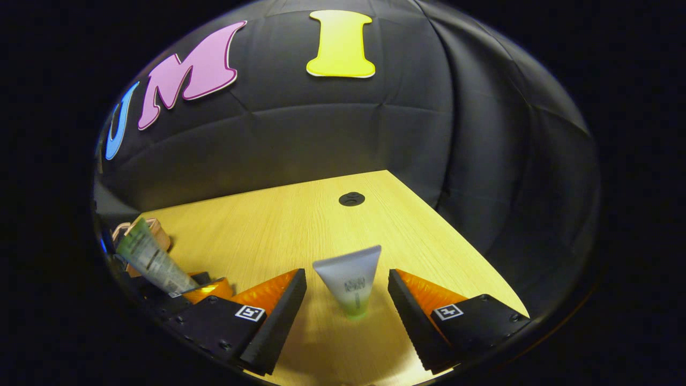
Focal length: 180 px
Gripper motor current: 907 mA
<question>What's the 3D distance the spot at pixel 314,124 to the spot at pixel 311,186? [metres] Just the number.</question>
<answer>0.174</answer>
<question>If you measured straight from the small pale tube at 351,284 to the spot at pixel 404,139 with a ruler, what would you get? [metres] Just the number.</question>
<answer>0.459</answer>
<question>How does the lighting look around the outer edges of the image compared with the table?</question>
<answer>The outer edges are almost completely black, while the table is well lit.</answer>
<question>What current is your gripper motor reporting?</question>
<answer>Your gripper motor is reporting a current of 907 mA.</answer>
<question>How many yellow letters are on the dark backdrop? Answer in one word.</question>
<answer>One</answer>
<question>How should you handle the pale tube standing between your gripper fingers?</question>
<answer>Close your fingers gently around it so that you don't squeeze out its contents or knock it over.</answer>
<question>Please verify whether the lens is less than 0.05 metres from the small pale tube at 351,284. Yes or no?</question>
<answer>no</answer>
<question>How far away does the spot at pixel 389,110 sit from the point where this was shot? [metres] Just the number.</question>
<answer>0.377</answer>
